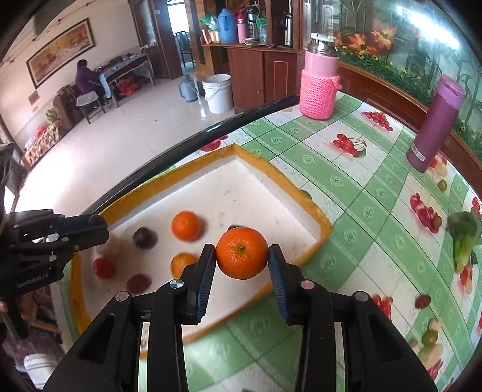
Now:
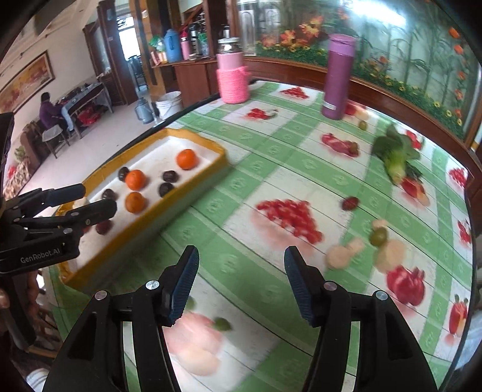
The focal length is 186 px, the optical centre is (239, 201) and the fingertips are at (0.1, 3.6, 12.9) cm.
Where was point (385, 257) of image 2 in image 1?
[427, 361]
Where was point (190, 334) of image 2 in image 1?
out of view
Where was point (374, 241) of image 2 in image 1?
[425, 341]
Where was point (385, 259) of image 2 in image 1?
[425, 363]
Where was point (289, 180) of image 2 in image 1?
[381, 266]
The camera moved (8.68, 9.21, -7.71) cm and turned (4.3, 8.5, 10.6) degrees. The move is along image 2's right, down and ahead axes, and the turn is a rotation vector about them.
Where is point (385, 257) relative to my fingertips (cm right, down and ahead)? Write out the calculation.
Same point in image 1: (427, 361)
Lens distortion: too large to triangulate
Depth ≈ 15.7 cm
Right of the camera ≈ 16.8 cm
Down from the camera ≈ 6.4 cm
Offset = (right, down, depth) - fingertips = (16.8, 6.4, 15.7) - (0.1, 3.6, 12.9) = (16.7, 2.8, 2.8) cm
Between the fingers? no
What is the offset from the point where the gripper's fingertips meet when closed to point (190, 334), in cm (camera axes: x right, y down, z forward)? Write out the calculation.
Same point in image 1: out of view, so can't triangulate
Depth ≈ 14.8 cm
Right of the camera ≈ -5.0 cm
Down from the camera ≈ 13.6 cm
Offset = (right, down, depth) - fingertips = (-5.0, 13.6, 14.8) - (0.1, 3.6, 12.9) = (-5.1, 10.0, 1.9) cm
Between the fingers? no
